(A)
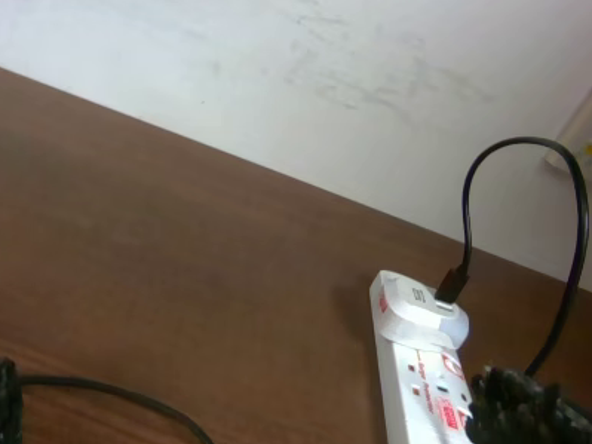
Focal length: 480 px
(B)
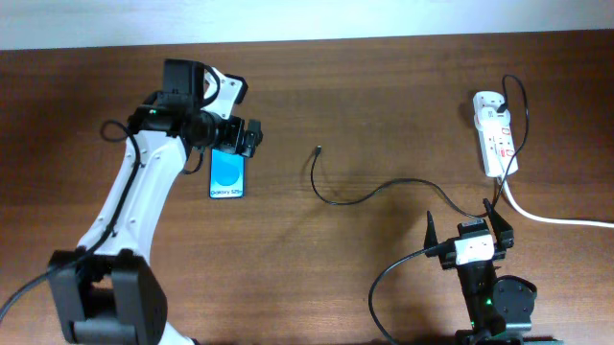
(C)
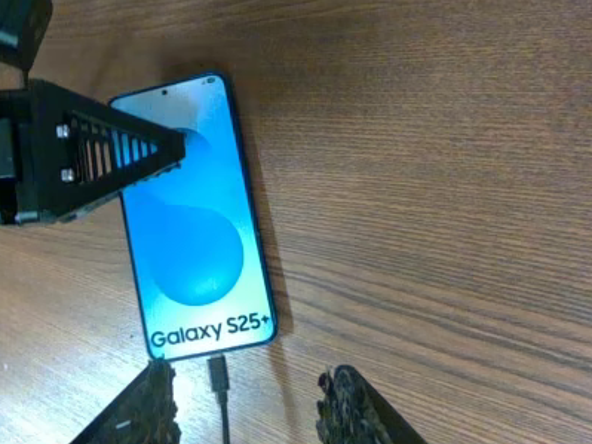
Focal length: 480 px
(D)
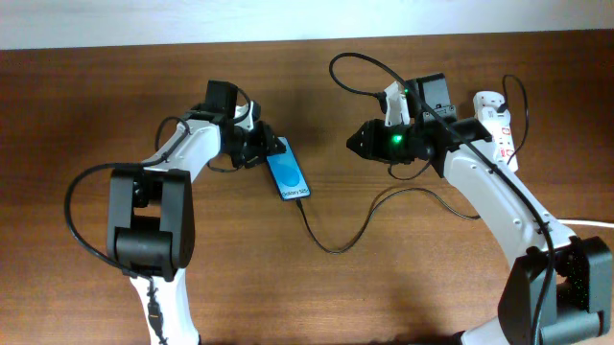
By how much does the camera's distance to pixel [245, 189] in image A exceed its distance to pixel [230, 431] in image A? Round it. approx. 27 cm
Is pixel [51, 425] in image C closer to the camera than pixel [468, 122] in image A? yes
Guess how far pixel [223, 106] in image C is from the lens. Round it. approx. 27 cm
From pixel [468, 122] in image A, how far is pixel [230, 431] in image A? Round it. approx. 46 cm
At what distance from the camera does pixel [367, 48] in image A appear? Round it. approx. 55 cm
